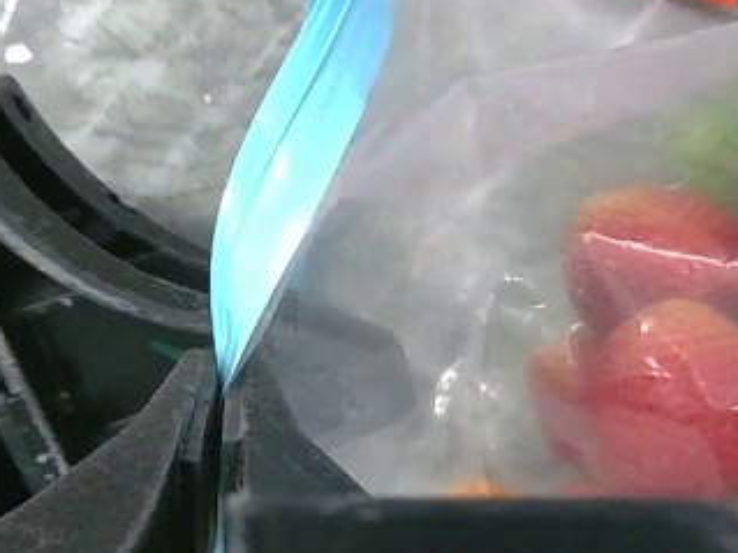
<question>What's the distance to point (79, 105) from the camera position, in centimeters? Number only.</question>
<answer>27.4</answer>
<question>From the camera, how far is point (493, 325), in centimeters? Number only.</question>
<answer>23.6</answer>
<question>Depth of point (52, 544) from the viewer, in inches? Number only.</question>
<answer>2.8</answer>
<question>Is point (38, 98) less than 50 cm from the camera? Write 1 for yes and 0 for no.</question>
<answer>1</answer>
